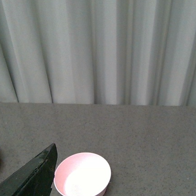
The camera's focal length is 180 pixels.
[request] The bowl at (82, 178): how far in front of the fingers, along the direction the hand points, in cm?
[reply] 21.2 cm.
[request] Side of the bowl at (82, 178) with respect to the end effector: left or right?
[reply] Left.
